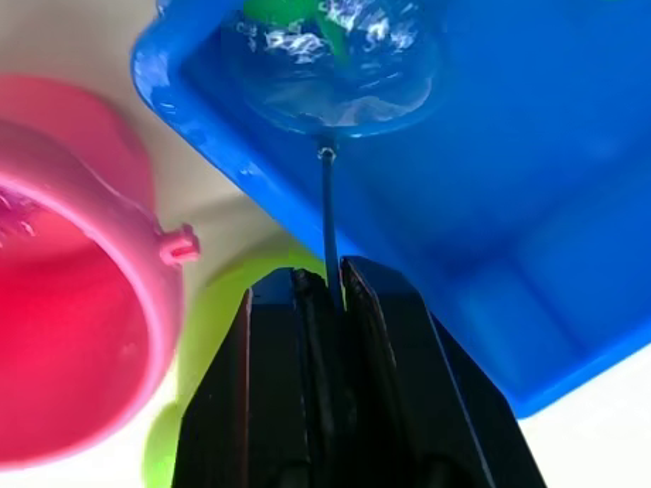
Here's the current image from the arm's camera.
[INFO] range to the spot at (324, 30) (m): 0.163
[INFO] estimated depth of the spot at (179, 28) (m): 0.115
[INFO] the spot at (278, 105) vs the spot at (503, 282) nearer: spot at (278, 105)
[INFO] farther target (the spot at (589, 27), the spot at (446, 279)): spot at (446, 279)
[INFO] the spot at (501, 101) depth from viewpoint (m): 0.229
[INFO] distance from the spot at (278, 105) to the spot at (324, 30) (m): 0.026
